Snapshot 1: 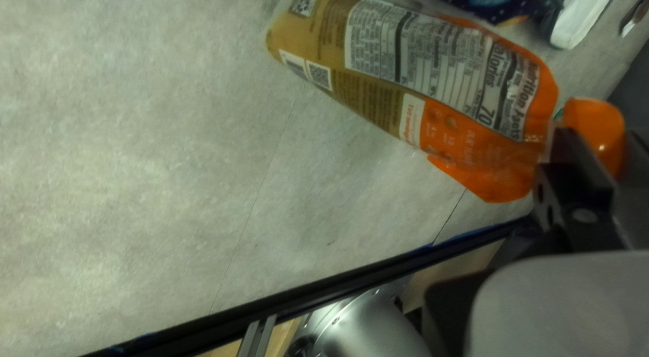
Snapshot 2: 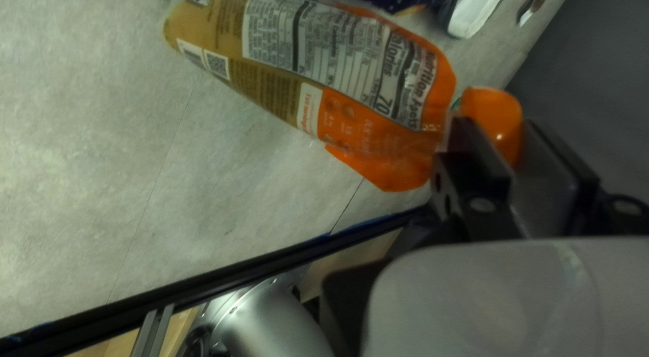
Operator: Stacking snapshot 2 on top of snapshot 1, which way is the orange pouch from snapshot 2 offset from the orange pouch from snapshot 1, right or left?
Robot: left
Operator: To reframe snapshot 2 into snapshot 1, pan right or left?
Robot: left
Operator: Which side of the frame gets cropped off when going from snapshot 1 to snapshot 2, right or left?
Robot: left
